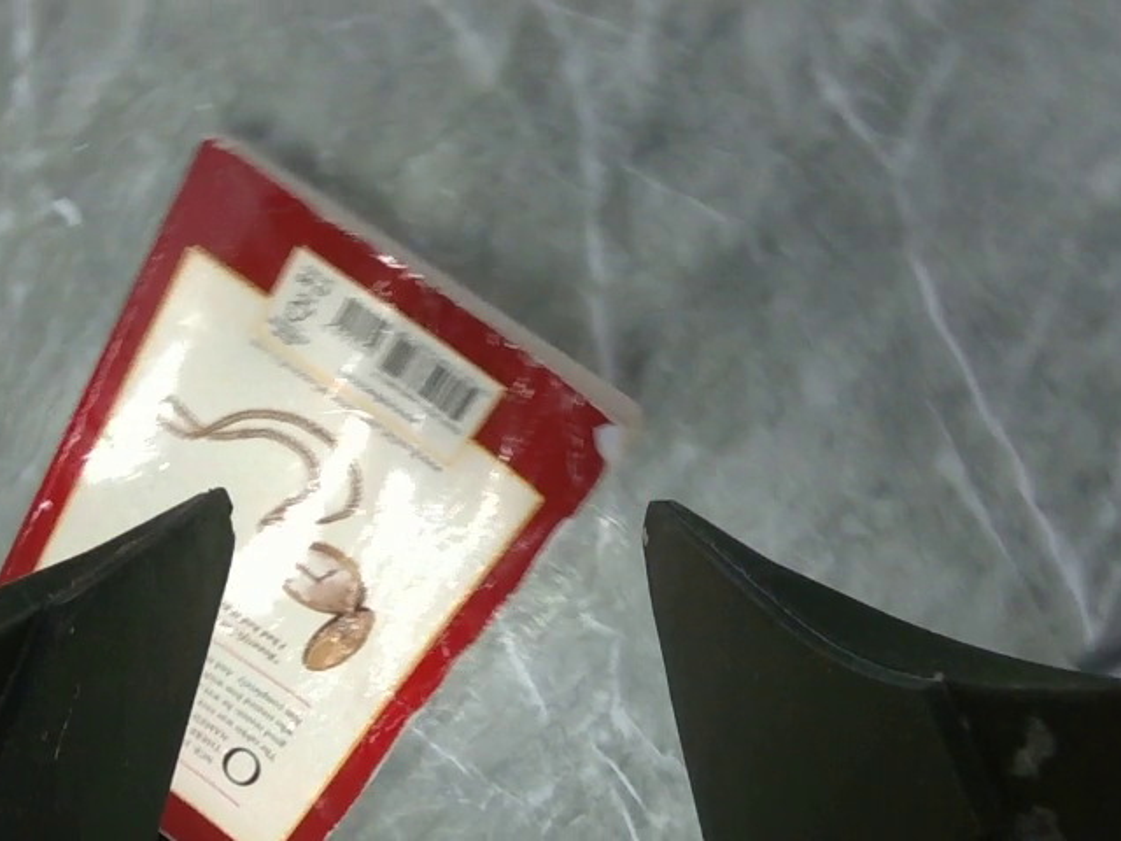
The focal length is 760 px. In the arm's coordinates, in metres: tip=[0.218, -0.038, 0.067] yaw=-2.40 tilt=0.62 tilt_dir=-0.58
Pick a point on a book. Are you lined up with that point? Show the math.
Book: pixel (312, 384)
Going straight down, the gripper lands at: (470, 448)
Offset right in the image ≈ -0.042 m
Offset up in the image ≈ 0.014 m
Image right, in the arm's axes = (cos(yaw), sin(yaw)) = (cos(-2.40), sin(-2.40)) = (-0.737, -0.675)
Image up, in the arm's axes = (-sin(yaw), cos(yaw)) = (0.675, -0.737)
Move = offset right × image right + offset up × image up = -0.042 × (-0.737, -0.675) + 0.014 × (0.675, -0.737) = (0.040, 0.018) m
Target = tip + move = (0.218, -0.038) + (0.040, 0.018) = (0.258, -0.020) m
Distance to move = √(0.040² + 0.018²) = 0.044 m
Lined up (within 0.02 m)? 0.044 ≥ 0.02, so no
